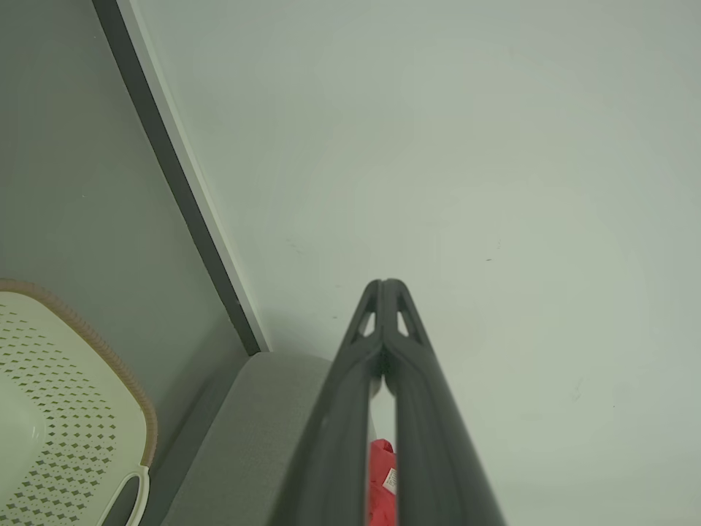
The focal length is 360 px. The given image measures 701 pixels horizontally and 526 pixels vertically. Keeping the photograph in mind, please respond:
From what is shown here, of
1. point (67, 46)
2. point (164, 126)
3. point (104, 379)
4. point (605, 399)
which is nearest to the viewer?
point (104, 379)

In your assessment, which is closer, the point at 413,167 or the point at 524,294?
the point at 413,167

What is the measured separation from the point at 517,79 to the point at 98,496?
0.80 metres

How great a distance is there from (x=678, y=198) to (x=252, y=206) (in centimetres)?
77.4

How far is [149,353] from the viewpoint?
642 millimetres

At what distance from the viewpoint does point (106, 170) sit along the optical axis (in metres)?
0.58

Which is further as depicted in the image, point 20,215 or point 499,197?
point 499,197

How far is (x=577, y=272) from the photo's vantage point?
2.187ft

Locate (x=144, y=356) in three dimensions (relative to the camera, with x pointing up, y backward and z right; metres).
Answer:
(-0.163, -0.633, -0.356)

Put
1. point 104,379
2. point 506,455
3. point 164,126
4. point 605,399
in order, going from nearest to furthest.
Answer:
point 104,379, point 164,126, point 605,399, point 506,455

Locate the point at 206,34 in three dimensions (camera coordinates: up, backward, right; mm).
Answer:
(339, -550, -213)

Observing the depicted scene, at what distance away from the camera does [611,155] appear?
54.9cm

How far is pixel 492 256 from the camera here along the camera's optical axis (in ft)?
2.22

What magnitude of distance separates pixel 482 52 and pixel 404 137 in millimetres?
163

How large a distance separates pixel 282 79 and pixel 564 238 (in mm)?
565

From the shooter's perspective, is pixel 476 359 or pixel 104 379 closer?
pixel 104 379

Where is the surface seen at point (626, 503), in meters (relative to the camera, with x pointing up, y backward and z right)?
(-0.750, -0.958, 0.859)

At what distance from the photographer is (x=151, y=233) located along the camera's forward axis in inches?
26.05

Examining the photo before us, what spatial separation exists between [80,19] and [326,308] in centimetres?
62.7

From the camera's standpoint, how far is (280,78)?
566 millimetres

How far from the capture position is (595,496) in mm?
979

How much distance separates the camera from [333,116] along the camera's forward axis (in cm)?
58.3

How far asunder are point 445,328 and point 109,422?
0.62 m
